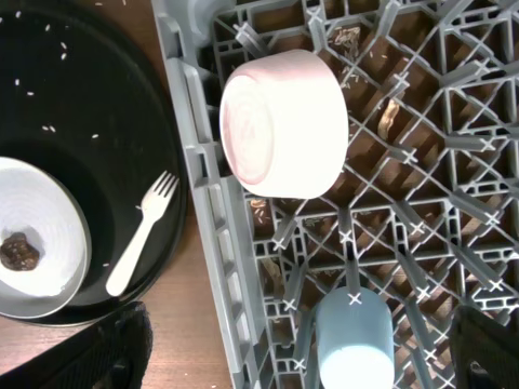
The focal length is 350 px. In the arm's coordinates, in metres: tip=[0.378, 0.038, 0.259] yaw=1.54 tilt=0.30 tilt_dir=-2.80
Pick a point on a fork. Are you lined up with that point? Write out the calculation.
Fork: at (160, 193)
Spot straight below the gripper: (326, 190)
Error right in the picture ≈ -0.175 m
Error up in the picture ≈ -0.006 m
Picture right, in the arm's axes = (cos(yaw), sin(yaw)) = (cos(1.54), sin(1.54)) = (0.031, 1.000)
Picture up, in the arm's axes = (-sin(yaw), cos(yaw)) = (-1.000, 0.031)
Move = error right × picture right + error up × picture up = -0.175 × (0.031, 1.000) + (-0.006) × (-1.000, 0.031) = (0.001, -0.175) m
Goal = tip + move = (0.378, 0.038) + (0.001, -0.175) = (0.379, -0.137) m
Distance to move = √(0.001² + (-0.175)²) = 0.175 m
Lined up (within 0.02 m)? 0.175 ≥ 0.02, so no
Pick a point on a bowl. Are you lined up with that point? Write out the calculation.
Bowl: at (11, 200)
Spot straight below the gripper: (326, 190)
Error right in the picture ≈ -0.360 m
Error up in the picture ≈ -0.018 m
Picture right, in the arm's axes = (cos(yaw), sin(yaw)) = (cos(1.54), sin(1.54)) = (0.031, 1.000)
Picture up, in the arm's axes = (-sin(yaw), cos(yaw)) = (-1.000, 0.031)
Move = error right × picture right + error up × picture up = -0.360 × (0.031, 1.000) + (-0.018) × (-1.000, 0.031) = (0.007, -0.361) m
Goal = tip + move = (0.378, 0.038) + (0.007, -0.361) = (0.385, -0.323) m
Distance to move = √(0.007² + (-0.361)²) = 0.361 m
Lined up (within 0.02 m)? 0.361 ≥ 0.02, so no
